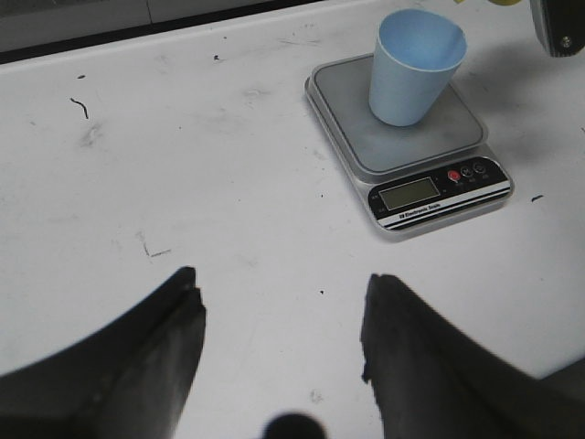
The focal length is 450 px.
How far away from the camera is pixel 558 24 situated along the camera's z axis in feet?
0.970

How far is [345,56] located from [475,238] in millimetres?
260

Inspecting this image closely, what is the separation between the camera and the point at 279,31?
0.548 metres

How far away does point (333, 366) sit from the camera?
34.9 cm

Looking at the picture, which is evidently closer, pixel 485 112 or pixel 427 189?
pixel 427 189

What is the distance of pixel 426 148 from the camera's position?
0.422 metres

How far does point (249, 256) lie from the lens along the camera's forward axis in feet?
1.287

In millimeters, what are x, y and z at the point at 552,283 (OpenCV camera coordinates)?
(229, 75, 398)

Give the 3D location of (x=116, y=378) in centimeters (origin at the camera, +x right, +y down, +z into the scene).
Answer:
(-2.6, 2.7, 6.8)

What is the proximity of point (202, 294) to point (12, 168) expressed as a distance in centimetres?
22.2

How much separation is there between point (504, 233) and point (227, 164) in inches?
10.68

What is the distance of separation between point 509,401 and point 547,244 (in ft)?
1.336

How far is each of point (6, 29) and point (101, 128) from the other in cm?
15.0

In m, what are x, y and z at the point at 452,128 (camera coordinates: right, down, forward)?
(0.155, -0.069, 0.437)

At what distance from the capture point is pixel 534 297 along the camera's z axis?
0.390 m

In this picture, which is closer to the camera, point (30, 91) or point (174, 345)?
point (174, 345)

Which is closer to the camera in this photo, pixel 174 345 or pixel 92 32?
pixel 174 345

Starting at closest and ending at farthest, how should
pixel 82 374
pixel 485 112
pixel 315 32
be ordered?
pixel 82 374 < pixel 485 112 < pixel 315 32

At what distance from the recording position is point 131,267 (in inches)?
14.97

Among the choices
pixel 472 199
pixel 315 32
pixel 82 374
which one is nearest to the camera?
pixel 82 374

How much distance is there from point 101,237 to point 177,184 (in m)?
0.081

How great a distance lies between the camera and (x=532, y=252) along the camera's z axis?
1.356 feet

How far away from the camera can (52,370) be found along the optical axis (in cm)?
6.8
